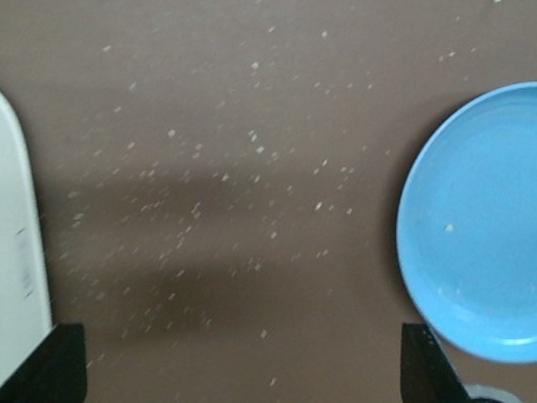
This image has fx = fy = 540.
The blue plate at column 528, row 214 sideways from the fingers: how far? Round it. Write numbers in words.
right by nineteen centimetres
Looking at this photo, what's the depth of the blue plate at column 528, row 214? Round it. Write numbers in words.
thirty-nine centimetres
